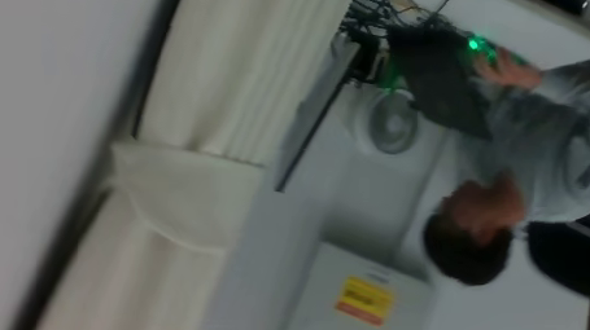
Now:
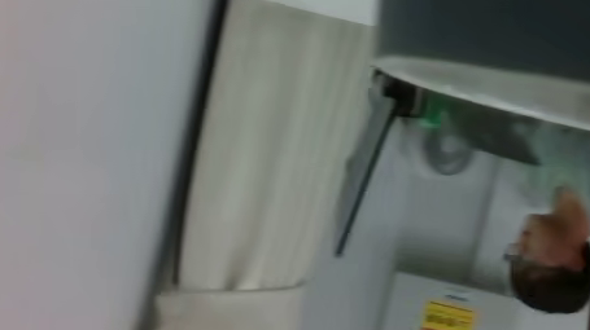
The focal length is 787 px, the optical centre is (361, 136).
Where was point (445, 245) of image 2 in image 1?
[375, 224]
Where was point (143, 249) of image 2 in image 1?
[111, 86]
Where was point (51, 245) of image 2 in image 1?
[36, 16]
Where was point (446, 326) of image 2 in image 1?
[363, 304]
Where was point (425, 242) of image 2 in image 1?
[356, 218]
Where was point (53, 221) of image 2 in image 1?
out of view
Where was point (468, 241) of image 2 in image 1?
[396, 226]
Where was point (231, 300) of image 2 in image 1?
[191, 160]
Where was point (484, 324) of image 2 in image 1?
[400, 306]
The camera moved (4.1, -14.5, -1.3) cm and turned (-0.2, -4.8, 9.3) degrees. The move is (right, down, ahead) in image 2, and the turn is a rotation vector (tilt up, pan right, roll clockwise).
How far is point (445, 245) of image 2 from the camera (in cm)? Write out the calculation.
Same point in image 1: (375, 224)
Lens distortion: small
Without the rotation = (375, 224) rotated by (0.2, 4.8, -9.3) degrees = (455, 213)
Parallax in y = 213 - 245 = -32 px
Pixels from centre = 213 - 136 = 77 px
Depth = (focal length · move down - pixels from centre · move ahead) / parallax = (787 · (-14.5) - 77 · (-1.3)) / (-32) = (-11411.5 - (-100.1)) / (-32) = -11311.4 / (-32) = 353.5 cm
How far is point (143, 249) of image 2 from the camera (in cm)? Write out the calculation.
Same point in image 1: (111, 86)
Lens distortion: small
Without the rotation = (111, 86) rotated by (0.2, 4.8, -9.3) degrees = (177, 119)
Parallax in y = 119 - 249 = -130 px
Pixels from centre = 119 - 136 = -17 px
Depth = (focal length · move down - pixels from centre · move ahead) / parallax = (787 · (-14.5) - (-17) · (-1.3)) / (-130) = (-11411.5 - 22.1) / (-130) = -11433.6 / (-130) = 88.0 cm
